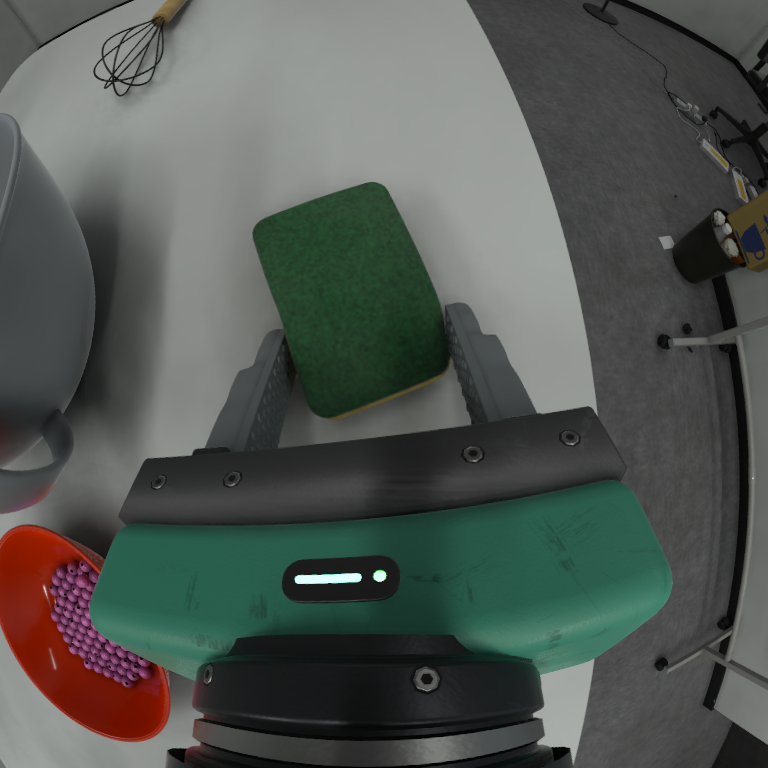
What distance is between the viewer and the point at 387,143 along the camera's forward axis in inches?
7.76

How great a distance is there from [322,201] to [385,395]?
0.091m

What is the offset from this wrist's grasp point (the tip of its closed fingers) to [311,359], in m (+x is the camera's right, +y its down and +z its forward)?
(-0.021, 0.012, -0.017)

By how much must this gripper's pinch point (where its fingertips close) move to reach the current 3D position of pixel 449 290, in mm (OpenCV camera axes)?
(40, -26, 22)

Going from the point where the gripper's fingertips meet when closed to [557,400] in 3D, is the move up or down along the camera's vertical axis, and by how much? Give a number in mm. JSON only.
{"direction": "down", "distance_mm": 30}

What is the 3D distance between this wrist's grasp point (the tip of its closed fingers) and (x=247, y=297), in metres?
0.069

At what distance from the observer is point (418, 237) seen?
0.620ft

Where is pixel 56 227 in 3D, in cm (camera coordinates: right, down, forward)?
(-13.2, -6.3, 10.4)

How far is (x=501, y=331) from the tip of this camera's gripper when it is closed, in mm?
69

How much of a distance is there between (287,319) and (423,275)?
0.192 ft

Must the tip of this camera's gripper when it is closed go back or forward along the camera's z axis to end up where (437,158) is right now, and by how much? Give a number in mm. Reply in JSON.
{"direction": "forward", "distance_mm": 34}

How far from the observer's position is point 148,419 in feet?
0.562

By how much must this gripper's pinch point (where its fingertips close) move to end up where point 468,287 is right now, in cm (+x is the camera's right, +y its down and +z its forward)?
(5.0, -2.8, 2.3)

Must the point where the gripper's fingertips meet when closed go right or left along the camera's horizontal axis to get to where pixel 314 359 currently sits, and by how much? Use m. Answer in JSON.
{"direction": "left", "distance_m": 0.020}

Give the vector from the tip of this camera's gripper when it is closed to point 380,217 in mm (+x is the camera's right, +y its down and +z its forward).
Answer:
(5, -51, -8)

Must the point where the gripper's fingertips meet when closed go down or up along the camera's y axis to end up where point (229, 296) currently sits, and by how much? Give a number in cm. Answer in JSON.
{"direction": "up", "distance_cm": 2.4}

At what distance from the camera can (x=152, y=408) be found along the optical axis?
0.564ft

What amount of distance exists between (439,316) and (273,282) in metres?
0.070

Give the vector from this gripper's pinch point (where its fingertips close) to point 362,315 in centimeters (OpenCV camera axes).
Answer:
(-0.2, -0.6, -1.4)

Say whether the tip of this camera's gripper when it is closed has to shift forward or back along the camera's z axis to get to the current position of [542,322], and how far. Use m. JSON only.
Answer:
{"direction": "forward", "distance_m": 0.023}
